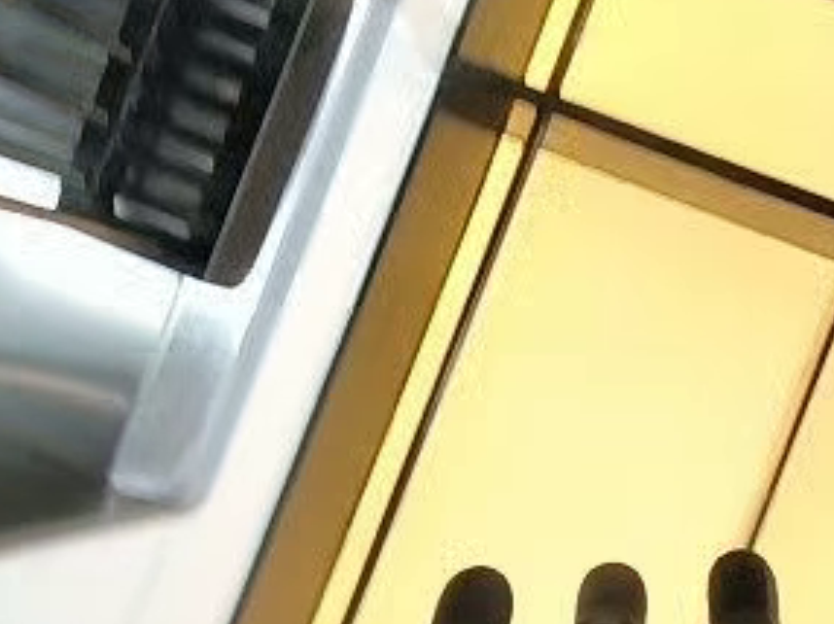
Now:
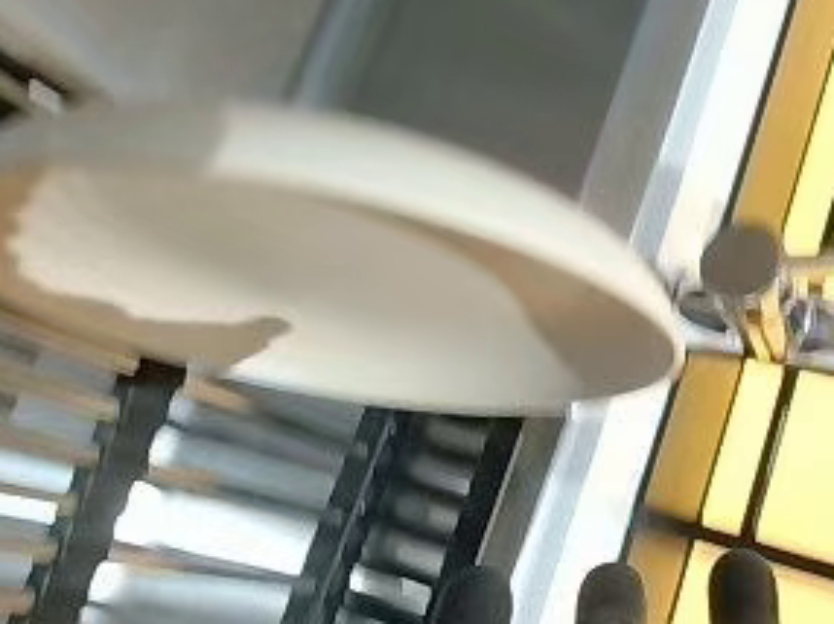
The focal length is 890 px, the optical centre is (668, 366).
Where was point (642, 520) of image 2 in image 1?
[456, 73]
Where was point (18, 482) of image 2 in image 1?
out of view
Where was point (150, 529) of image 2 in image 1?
out of view
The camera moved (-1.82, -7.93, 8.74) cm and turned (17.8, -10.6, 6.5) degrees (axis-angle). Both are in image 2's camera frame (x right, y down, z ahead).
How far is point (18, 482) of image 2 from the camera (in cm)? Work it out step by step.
In image 1: out of view, so can't triangulate
Depth ≈ 28.4 cm
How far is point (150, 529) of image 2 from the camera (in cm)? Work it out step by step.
In image 1: out of view, so can't triangulate
Depth ≈ 32.6 cm
